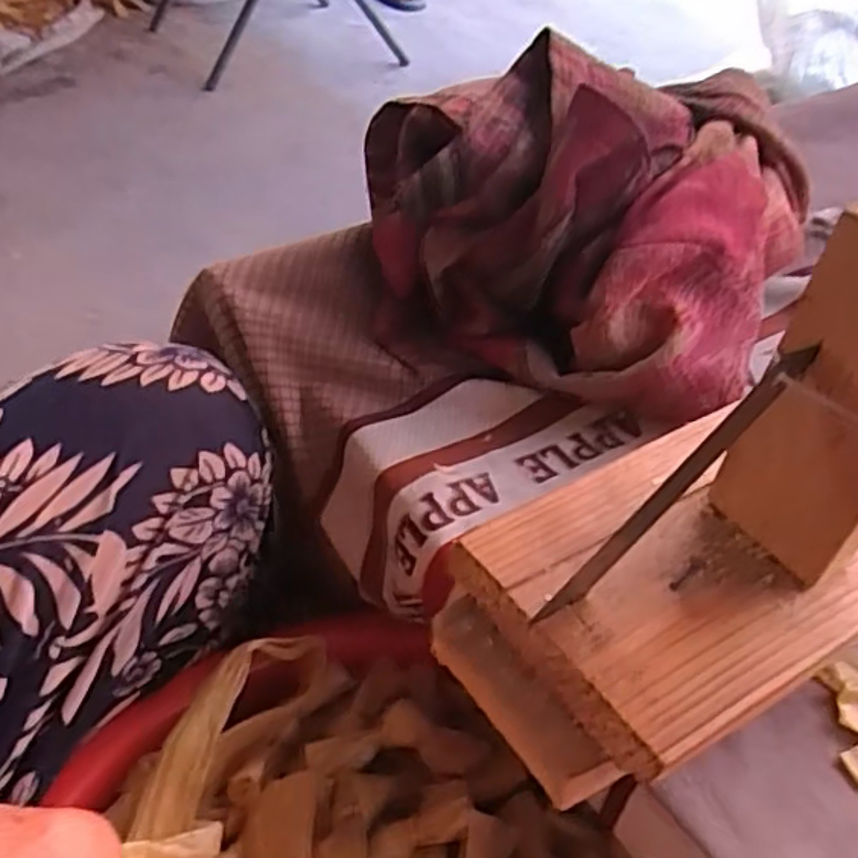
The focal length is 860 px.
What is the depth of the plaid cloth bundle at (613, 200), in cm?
38.4
